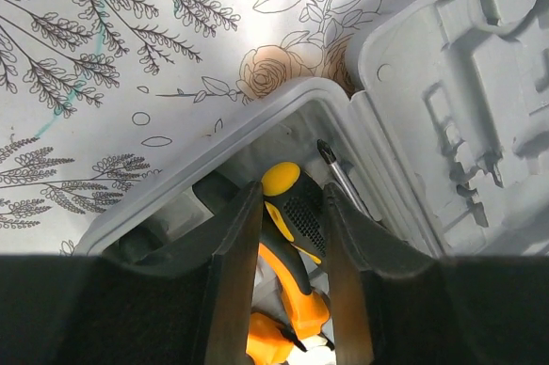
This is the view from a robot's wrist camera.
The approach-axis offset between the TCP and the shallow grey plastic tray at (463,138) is 0.045 m.
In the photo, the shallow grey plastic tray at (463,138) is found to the right of the gripper.
